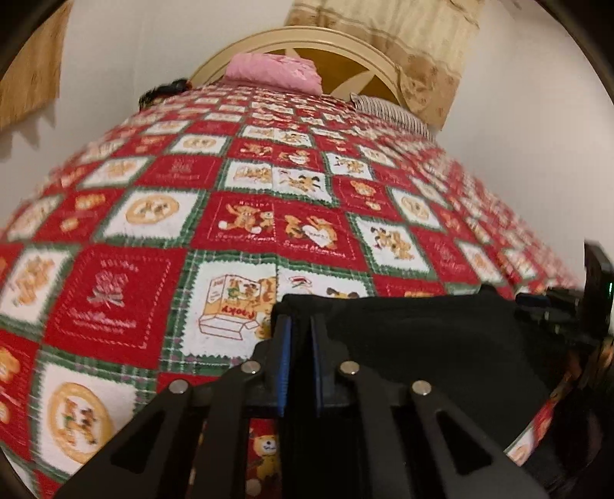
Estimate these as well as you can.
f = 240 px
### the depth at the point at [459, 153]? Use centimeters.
Approximately 147.7 cm.

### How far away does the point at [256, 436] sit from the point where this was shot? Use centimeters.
Approximately 9.0 cm.

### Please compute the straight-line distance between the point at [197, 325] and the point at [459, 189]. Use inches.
Approximately 26.0 in.

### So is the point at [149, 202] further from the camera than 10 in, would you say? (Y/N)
N.

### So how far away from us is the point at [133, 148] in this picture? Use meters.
Approximately 0.253 m.

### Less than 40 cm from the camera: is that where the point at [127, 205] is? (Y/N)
Y.

